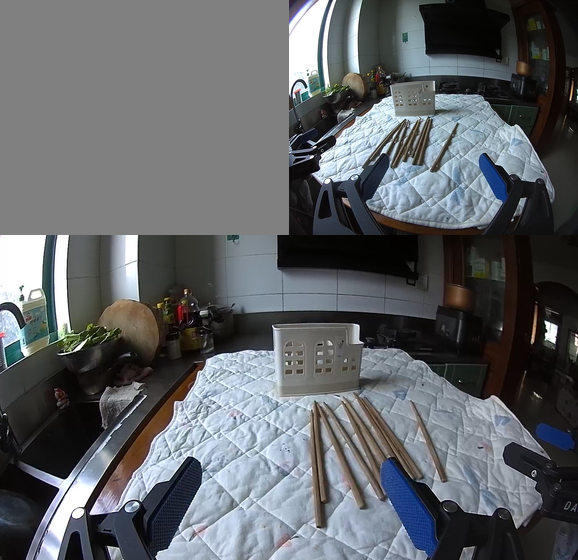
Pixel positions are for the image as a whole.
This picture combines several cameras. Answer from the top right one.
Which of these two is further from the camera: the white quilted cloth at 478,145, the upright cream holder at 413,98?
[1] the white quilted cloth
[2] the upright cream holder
2
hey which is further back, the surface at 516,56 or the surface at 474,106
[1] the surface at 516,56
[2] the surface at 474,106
1
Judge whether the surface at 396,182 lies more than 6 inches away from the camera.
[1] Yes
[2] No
1
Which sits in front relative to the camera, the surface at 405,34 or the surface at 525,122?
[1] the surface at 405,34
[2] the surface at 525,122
2
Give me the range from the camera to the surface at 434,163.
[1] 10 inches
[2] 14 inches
1
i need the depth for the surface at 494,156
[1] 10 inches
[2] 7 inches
1
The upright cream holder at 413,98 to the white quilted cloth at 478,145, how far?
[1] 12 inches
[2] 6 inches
1
